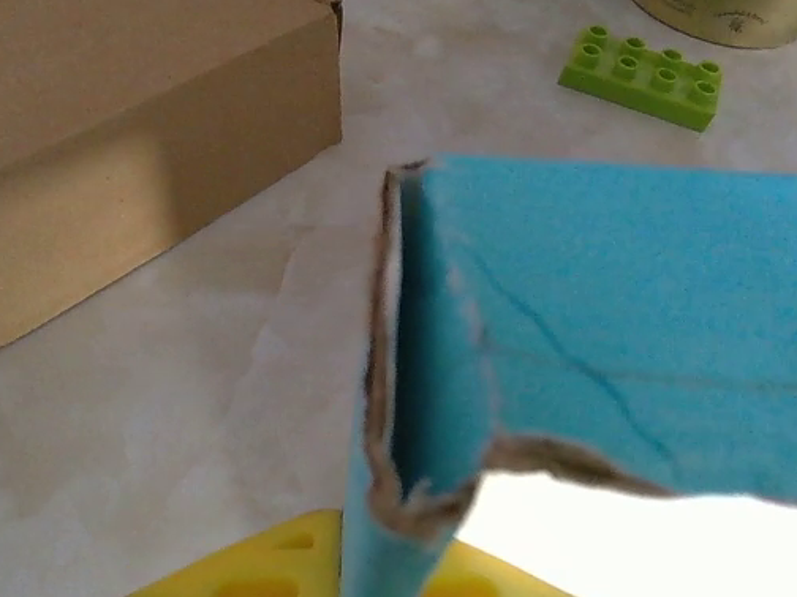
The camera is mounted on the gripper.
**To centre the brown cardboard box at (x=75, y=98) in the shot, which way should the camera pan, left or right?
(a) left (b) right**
a

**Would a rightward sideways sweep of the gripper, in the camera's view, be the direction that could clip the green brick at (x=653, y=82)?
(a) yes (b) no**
a

